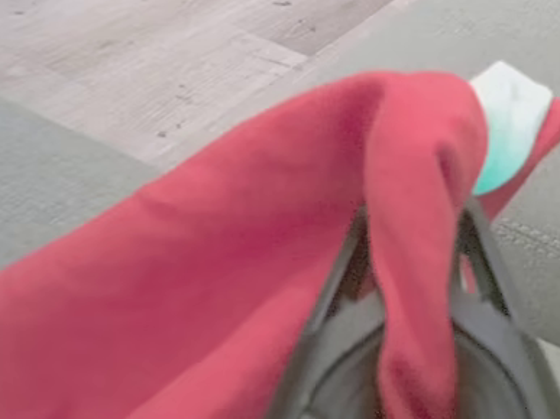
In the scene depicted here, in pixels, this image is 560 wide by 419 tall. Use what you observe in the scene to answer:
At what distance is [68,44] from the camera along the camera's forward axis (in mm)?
1174

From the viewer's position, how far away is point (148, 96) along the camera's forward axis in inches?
42.49

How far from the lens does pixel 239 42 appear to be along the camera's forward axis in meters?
1.229

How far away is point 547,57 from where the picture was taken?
514 millimetres

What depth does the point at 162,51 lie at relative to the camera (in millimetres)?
1180

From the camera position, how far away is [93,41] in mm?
1188

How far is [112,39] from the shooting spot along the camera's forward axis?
3.920 feet

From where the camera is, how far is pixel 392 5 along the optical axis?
4.633 ft
